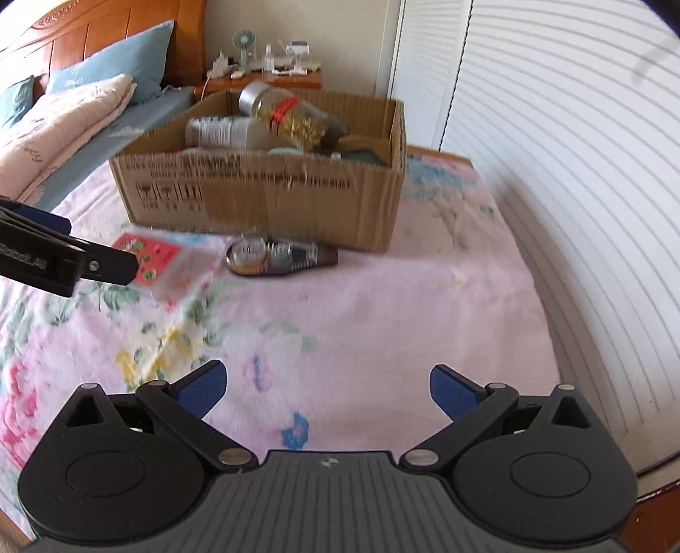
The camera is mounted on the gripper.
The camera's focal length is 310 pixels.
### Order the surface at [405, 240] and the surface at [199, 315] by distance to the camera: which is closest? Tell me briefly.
I'd say the surface at [199, 315].

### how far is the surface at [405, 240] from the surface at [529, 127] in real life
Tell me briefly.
Just about 34.2 centimetres.

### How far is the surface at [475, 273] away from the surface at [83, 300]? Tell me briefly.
32.8 centimetres or so.

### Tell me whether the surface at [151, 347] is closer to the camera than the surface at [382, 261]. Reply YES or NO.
YES.

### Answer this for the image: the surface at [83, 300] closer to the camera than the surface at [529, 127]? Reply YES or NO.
YES.

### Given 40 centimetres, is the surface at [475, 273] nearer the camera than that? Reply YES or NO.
YES.

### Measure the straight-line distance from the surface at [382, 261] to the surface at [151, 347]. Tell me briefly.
They're about 18.2 centimetres apart.

